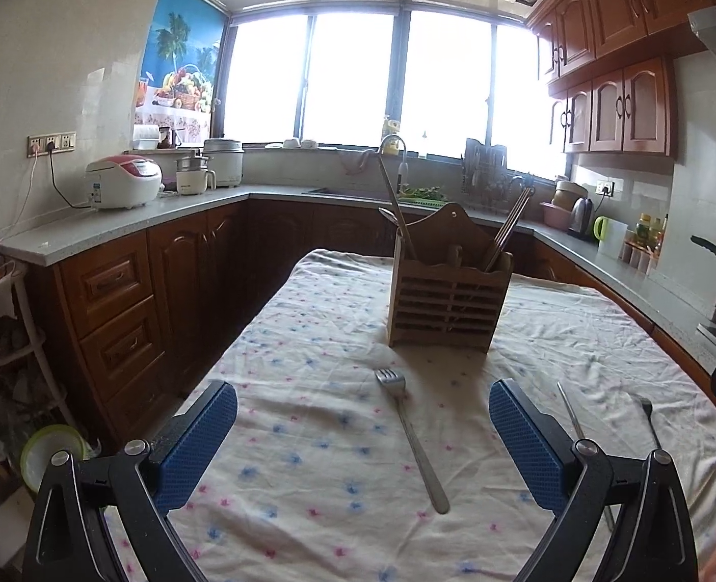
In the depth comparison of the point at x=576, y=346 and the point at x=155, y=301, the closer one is the point at x=576, y=346.
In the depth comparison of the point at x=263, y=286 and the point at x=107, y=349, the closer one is the point at x=107, y=349.
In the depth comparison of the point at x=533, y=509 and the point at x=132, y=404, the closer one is the point at x=533, y=509.
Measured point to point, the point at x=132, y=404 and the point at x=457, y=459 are 107.1 centimetres apart.
